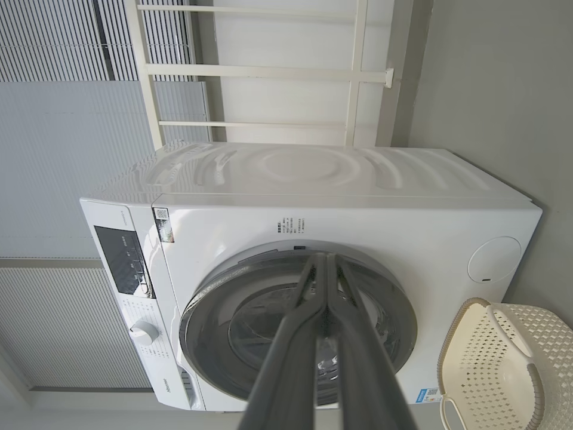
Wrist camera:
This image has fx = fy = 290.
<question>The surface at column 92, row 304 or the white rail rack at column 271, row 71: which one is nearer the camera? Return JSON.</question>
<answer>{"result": "white rail rack at column 271, row 71"}</answer>
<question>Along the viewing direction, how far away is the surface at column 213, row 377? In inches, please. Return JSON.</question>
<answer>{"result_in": 25.0}</answer>
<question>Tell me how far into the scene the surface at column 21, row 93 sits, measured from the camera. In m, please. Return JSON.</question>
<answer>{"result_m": 1.274}</answer>
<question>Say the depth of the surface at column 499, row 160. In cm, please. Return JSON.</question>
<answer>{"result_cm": 60.0}</answer>
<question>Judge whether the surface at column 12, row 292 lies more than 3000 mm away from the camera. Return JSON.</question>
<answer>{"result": false}</answer>
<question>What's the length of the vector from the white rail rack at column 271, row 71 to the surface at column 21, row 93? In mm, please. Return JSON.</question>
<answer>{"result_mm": 1067}</answer>
